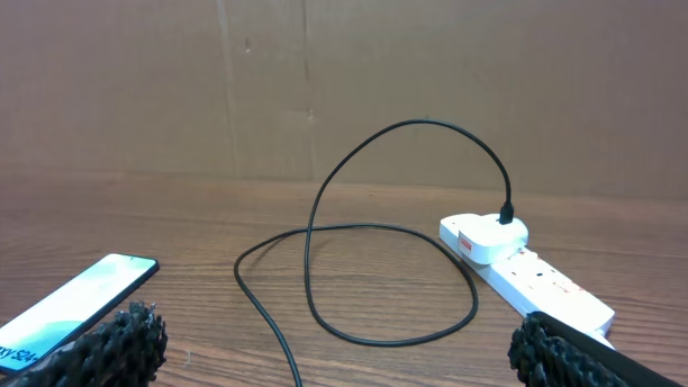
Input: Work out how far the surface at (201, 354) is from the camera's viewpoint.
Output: 315mm
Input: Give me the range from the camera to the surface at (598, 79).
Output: 517mm
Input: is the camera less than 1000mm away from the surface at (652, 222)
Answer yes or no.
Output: yes
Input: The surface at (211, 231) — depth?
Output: 507mm
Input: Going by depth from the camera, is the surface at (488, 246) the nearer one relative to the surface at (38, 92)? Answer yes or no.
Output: yes
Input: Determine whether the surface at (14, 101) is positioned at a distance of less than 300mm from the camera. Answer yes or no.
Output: no
